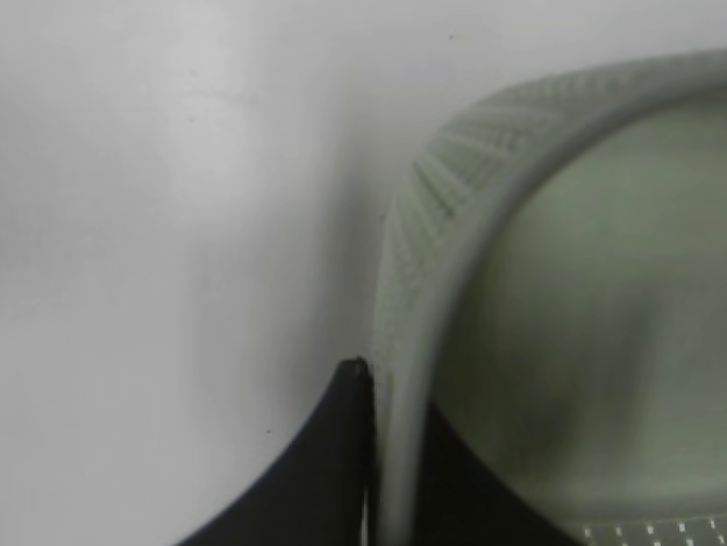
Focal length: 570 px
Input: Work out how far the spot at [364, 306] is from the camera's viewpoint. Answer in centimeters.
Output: ~21.4cm
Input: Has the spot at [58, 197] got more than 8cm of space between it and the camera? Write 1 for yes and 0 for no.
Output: 1
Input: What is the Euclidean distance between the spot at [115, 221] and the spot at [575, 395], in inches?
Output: ~6.3in
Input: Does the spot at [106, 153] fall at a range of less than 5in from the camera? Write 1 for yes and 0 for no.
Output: 0
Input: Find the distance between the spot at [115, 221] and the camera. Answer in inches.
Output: ~7.8in
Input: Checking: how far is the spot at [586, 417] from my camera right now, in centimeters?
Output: ~17.8cm
